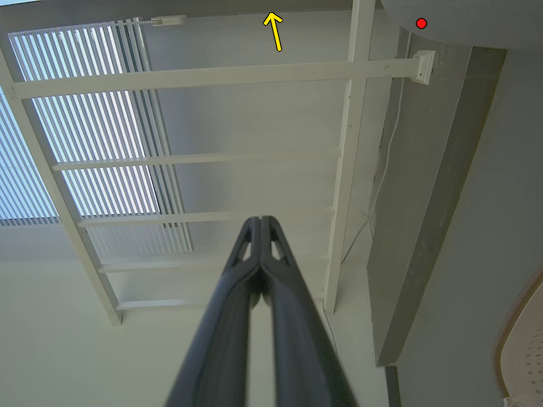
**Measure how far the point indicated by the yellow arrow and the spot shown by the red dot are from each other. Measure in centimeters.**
approx. 62.1 centimeters

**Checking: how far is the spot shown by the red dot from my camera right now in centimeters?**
approx. 34.2 centimeters

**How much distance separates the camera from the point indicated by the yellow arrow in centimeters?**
approx. 82.1 centimeters

